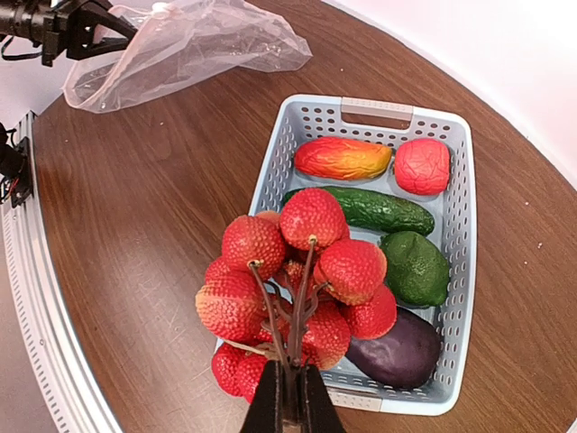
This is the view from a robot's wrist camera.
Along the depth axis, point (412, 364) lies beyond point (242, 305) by 9.2 cm.
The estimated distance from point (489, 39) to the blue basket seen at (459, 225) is 30.1 cm.
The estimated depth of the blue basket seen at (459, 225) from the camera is 27.8 cm.
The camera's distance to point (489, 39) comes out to 33.5 cm.
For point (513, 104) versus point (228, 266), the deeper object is point (513, 104).
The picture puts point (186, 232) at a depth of 37.6 cm.
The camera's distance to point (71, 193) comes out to 43.4 cm.
